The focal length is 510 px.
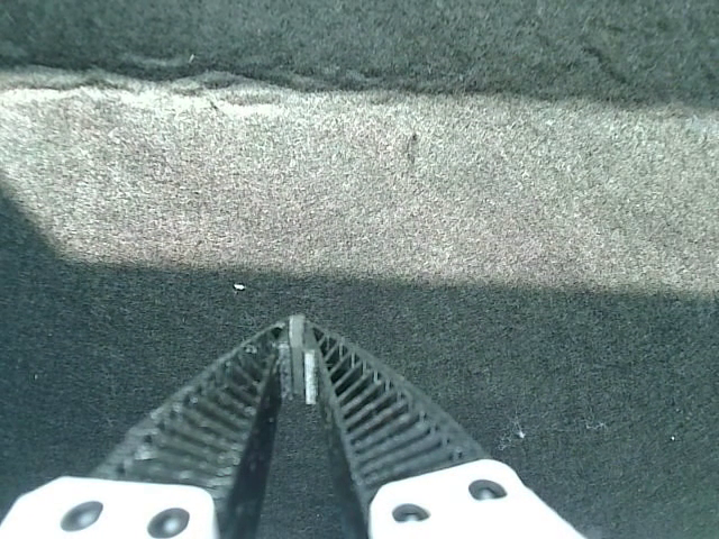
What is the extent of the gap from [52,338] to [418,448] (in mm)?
179

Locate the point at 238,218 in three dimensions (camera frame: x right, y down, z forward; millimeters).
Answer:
(-42, -17, 199)

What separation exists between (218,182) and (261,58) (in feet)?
0.158

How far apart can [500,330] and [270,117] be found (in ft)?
0.407

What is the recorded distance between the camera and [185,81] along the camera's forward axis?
18.9 centimetres

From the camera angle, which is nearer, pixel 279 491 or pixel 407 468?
pixel 407 468

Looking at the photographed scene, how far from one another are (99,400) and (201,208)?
9.3 centimetres

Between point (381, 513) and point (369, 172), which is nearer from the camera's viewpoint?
point (381, 513)

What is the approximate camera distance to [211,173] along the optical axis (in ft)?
0.642

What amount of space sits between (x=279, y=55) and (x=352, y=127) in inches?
1.44

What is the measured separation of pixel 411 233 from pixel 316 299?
0.047 meters

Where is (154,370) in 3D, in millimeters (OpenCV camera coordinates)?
(-80, 45, 212)

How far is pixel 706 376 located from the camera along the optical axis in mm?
213

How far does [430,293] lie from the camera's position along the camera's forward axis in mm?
206

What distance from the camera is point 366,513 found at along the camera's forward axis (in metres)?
0.075

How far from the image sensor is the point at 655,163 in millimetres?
195

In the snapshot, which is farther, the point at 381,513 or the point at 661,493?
the point at 661,493

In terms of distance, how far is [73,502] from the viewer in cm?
7.2

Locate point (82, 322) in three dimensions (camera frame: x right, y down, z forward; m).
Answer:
(-0.107, 0.025, 0.207)

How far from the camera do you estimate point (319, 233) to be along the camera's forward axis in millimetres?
201

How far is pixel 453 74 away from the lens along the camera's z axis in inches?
7.42
